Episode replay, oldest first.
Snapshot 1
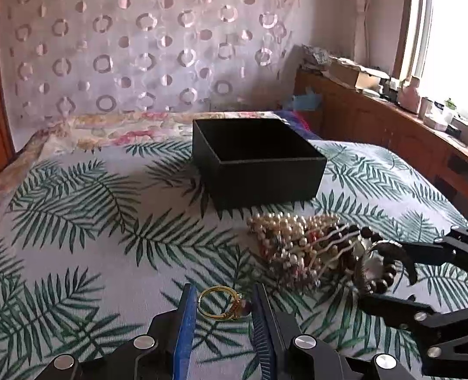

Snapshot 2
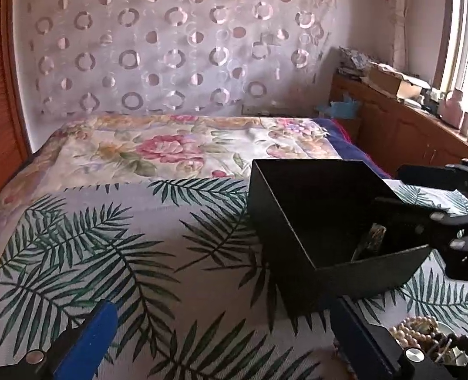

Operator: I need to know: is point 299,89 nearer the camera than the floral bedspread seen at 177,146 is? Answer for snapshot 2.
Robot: no
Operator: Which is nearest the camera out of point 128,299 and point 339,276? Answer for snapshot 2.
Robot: point 339,276
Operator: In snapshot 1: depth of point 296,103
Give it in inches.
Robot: 73.8 in
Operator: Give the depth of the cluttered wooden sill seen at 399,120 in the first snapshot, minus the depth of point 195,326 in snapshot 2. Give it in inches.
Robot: 44.9 in
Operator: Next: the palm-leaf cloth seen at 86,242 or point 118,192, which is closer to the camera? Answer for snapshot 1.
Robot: the palm-leaf cloth seen at 86,242
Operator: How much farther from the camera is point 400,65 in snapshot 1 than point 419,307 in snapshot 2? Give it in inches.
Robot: 55.8 in
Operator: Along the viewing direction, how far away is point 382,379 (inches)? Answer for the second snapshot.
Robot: 2.2 in
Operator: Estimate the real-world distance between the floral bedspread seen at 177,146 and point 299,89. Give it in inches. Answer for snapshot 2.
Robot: 54.7 in
